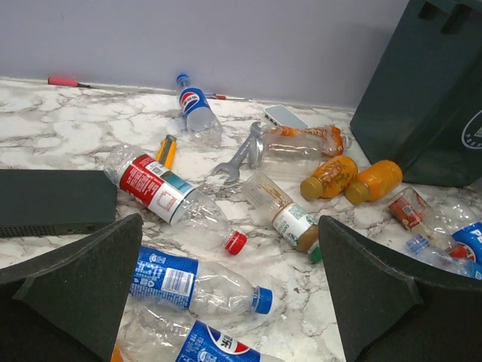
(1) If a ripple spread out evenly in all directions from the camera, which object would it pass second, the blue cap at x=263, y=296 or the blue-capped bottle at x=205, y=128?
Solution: the blue-capped bottle
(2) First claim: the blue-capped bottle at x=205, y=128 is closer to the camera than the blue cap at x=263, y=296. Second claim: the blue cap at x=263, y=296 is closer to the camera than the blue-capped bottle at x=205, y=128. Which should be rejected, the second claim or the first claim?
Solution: the first claim
